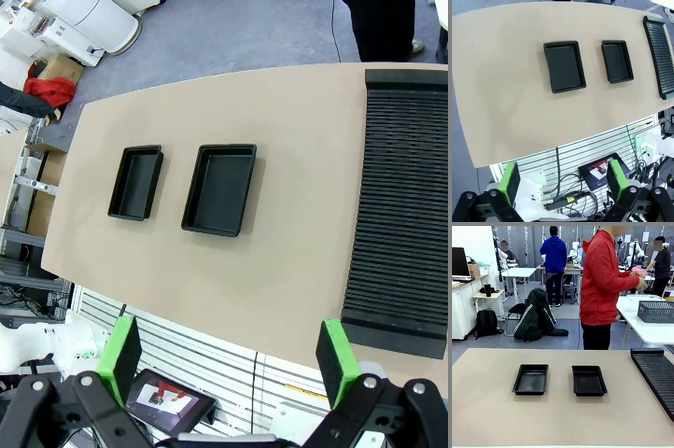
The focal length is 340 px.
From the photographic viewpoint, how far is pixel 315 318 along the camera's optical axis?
545mm

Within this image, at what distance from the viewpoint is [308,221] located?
0.590 metres

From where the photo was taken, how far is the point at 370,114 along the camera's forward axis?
54.5cm

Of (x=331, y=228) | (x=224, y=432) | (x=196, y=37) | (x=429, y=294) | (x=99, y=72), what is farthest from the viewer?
(x=99, y=72)

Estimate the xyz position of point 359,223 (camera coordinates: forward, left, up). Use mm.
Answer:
(522, -223, 2)

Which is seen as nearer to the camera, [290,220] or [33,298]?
[290,220]

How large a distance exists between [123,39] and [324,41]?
1751 millimetres

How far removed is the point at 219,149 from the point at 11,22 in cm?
311.2

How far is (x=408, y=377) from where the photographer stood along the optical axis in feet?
1.442

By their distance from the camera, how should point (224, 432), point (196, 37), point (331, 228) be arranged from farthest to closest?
point (196, 37), point (224, 432), point (331, 228)

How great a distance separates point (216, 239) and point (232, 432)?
475 mm

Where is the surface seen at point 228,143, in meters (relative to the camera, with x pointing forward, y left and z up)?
(0.717, -0.011, 0.177)

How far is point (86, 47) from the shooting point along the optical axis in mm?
2578

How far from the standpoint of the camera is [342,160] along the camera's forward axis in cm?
57.9

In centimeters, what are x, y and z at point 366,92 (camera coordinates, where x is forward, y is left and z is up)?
(57.9, -27.8, 25.8)

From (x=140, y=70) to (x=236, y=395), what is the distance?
2.416 meters

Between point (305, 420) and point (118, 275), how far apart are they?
56.0cm

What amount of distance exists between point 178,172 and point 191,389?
54.7 cm

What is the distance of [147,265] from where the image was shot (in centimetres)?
76.2

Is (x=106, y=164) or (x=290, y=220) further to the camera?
(x=106, y=164)

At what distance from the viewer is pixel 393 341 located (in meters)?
0.429

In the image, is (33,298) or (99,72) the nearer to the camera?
(33,298)

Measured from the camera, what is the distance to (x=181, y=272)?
2.324 feet
